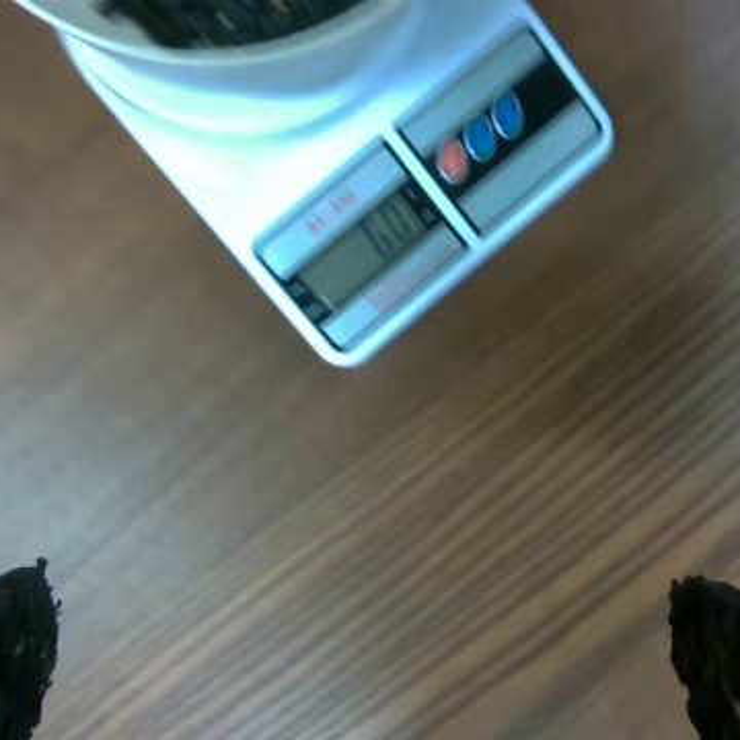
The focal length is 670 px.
1. how much to move the arm left or right and up or down so it lines up with the white scale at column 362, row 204
Reply in plain English.
Needs 0.6 cm left and 1.6 cm up to point at the white scale.
2. Compute the distance along the gripper's forward axis from the finger tips to the white scale. Tell me briefly.
Close to 19.4 cm.
